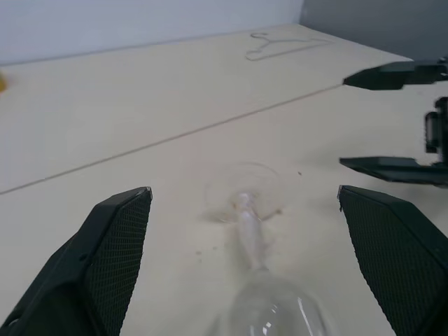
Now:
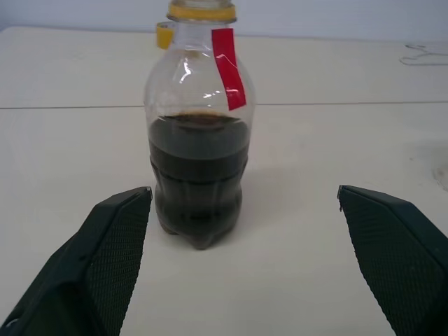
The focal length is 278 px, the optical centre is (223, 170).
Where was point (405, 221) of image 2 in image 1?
on the gripper
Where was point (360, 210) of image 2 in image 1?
on the gripper
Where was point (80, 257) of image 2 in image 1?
on the gripper
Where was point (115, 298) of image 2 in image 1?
on the gripper
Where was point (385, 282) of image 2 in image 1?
on the gripper
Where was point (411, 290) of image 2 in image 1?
on the gripper
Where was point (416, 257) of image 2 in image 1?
on the gripper
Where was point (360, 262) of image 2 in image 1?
on the gripper
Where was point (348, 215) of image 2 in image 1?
on the gripper
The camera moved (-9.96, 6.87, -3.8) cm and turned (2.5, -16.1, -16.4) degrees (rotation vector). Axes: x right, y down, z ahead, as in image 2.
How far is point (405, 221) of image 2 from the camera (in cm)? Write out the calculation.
Same point in image 1: it moves with the camera, so can't triangulate
Depth by eye ≈ 7.0 cm
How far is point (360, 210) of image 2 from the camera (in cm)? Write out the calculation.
Same point in image 1: it moves with the camera, so can't triangulate
Depth by eye ≈ 8.9 cm
